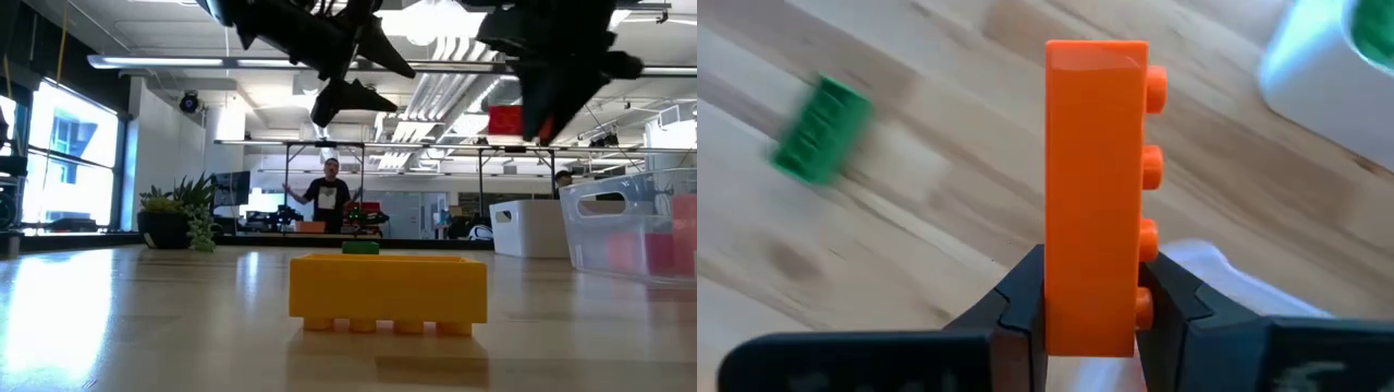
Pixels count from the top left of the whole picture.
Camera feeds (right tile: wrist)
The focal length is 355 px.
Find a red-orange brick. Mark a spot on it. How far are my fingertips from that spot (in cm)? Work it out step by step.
Where the fingertips would meet: at (1085, 257), depth: about 10.9 cm
Red-orange brick: at (1095, 173), depth: about 7.3 cm
Forward = object depth - fingertip depth = 7.3 - 10.9 = -3.6 cm
Right of the fingertips: about -0.2 cm
Down from the fingertips: about -2.3 cm
Straight-line distance = sqrt(forward^2 + right^2 + down^2) = sqrt((-3.6)^2 + (-0.2)^2 + (-2.3)^2) = 4.3 cm
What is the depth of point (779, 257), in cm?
23.4
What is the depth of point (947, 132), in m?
0.25
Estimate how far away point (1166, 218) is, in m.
0.24
